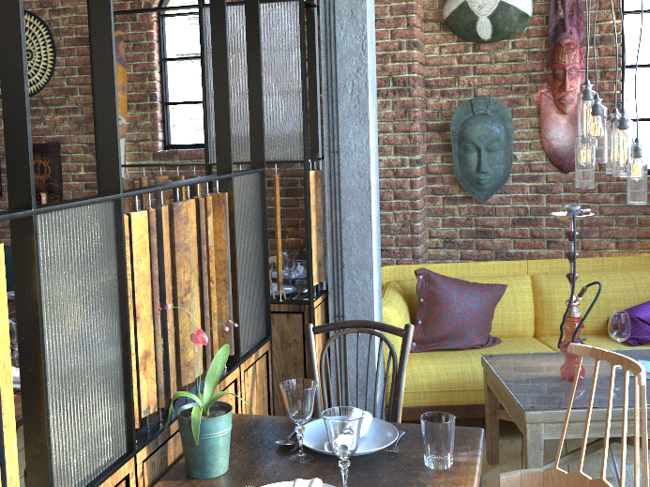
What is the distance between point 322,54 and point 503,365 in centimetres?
156

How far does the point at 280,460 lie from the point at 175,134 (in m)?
3.76

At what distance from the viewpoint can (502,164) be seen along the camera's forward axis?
192 inches

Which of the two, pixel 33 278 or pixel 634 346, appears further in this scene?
pixel 634 346

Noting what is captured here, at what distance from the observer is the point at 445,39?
16.1 ft

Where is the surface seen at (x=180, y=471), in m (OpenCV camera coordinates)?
(-0.36, 0.56, 2.06)

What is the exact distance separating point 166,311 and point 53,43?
396cm

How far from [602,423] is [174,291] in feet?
5.76

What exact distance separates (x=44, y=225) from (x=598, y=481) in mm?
1459

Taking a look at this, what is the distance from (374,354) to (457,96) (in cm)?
193

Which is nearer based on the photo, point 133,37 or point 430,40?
point 430,40

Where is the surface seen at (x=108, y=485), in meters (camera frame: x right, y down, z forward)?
(-0.47, 0.52, 1.81)

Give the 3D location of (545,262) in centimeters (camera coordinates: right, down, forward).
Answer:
(126, 10, 477)

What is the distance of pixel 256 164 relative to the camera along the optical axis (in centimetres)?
286

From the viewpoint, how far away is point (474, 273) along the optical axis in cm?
476

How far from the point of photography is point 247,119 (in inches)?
136

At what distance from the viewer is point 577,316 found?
132 inches

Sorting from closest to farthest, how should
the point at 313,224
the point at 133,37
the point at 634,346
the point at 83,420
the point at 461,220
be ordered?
the point at 83,420
the point at 313,224
the point at 634,346
the point at 461,220
the point at 133,37

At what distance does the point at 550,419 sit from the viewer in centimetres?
308

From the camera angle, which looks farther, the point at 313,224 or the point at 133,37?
the point at 133,37

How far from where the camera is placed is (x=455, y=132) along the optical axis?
4912 mm

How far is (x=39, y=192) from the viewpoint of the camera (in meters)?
5.58

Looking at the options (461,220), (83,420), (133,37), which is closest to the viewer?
(83,420)
